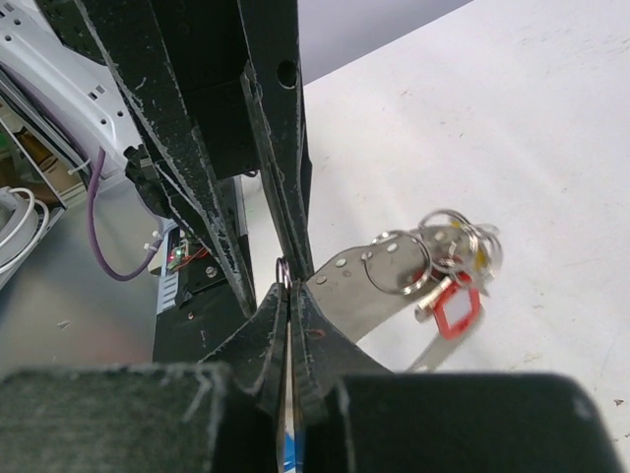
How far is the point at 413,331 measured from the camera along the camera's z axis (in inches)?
13.92

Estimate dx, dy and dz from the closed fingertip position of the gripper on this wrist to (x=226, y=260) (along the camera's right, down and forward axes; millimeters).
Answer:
(-23, -10, 1)

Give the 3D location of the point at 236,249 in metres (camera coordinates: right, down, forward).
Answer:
(-0.028, 0.005, 0.151)

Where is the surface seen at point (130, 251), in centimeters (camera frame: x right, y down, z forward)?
(-26.4, 2.2, 59.4)

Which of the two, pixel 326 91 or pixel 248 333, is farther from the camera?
pixel 326 91

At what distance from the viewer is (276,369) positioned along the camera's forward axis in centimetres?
7.7

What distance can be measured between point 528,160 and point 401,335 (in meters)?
0.221

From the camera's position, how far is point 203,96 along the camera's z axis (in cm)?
15.0

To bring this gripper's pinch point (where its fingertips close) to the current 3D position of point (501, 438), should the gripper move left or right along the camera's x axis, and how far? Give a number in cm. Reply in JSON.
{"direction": "right", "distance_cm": 2.2}

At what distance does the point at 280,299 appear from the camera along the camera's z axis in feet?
0.400

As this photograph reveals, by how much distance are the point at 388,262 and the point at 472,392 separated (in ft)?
0.362

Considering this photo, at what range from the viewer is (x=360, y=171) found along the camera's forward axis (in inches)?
20.17

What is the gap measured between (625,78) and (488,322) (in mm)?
315

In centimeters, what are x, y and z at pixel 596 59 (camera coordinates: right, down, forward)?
(31.1, -19.6, 48.5)

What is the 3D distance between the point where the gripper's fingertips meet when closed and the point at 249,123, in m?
0.063

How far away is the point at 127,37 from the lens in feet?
0.422

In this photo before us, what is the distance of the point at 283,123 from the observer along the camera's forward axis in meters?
0.148

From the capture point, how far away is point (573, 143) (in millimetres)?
419

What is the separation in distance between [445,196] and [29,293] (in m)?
0.613

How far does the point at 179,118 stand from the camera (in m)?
0.141

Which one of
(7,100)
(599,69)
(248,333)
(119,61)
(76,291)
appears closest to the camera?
(248,333)

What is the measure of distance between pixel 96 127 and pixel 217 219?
34.7cm

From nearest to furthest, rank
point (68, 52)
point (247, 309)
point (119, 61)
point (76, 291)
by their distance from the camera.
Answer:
point (119, 61) → point (247, 309) → point (68, 52) → point (76, 291)

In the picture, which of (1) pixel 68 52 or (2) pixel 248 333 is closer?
(2) pixel 248 333

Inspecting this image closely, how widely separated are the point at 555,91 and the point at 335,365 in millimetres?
509

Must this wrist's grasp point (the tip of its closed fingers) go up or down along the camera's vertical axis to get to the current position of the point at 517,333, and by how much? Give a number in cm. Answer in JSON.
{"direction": "down", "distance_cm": 5.3}

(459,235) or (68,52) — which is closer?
(459,235)
